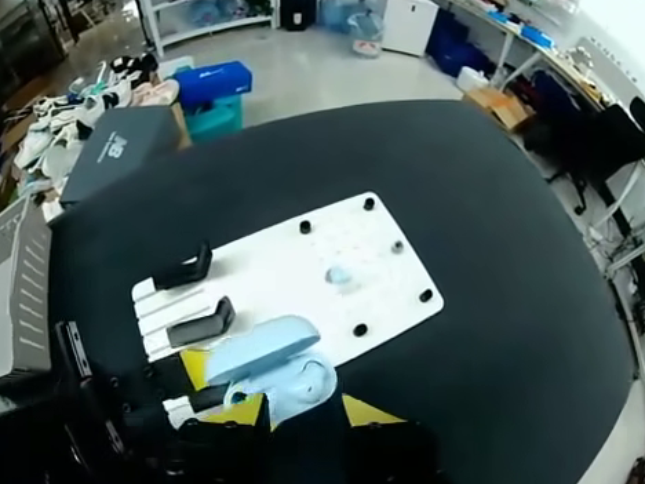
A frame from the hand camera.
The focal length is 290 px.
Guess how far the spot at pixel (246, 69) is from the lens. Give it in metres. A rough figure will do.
1.13m
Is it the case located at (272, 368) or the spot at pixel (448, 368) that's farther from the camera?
the spot at pixel (448, 368)
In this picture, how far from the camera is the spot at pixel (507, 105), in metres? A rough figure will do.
1.66m
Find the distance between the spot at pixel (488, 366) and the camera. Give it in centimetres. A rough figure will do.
26cm
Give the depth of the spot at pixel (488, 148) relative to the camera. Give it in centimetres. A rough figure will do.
45cm
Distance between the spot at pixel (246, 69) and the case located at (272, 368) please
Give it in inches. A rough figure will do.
54in
